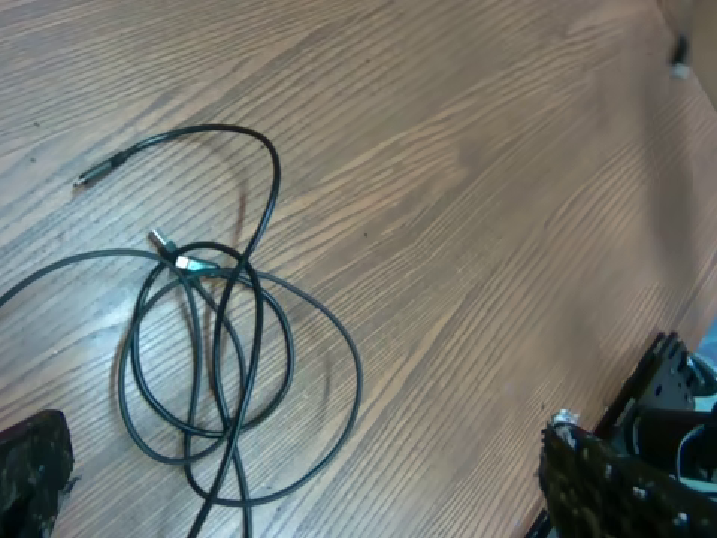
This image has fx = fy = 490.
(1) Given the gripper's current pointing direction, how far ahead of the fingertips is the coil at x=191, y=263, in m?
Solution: around 0.238 meters
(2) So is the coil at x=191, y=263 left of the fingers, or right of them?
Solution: left
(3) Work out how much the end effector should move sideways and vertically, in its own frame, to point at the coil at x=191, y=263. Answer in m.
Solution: 0.085 meters to the left and 0.075 meters down
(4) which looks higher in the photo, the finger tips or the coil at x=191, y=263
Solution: the coil at x=191, y=263
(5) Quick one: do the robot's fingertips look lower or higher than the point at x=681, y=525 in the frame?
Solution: higher
